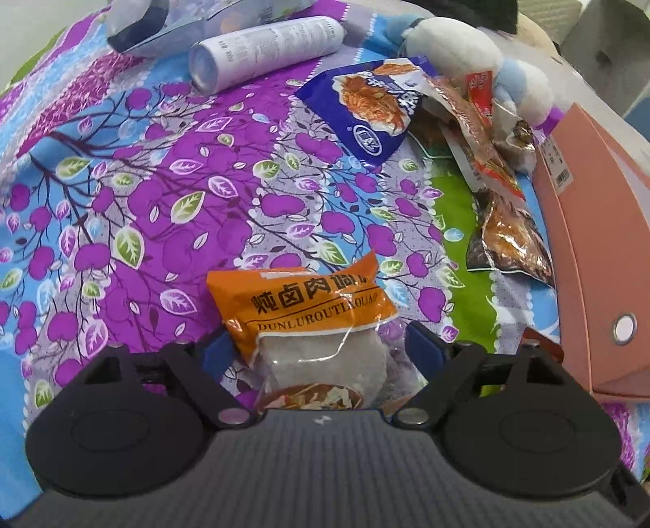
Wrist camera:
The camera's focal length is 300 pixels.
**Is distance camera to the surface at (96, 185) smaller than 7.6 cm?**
No.

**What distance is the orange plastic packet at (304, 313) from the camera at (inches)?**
4.9 in.

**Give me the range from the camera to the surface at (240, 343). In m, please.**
0.121 m.

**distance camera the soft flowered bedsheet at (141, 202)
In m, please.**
0.173 m.

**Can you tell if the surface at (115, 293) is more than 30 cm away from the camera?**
No.

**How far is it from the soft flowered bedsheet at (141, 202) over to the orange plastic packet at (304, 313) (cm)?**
13.6 cm.

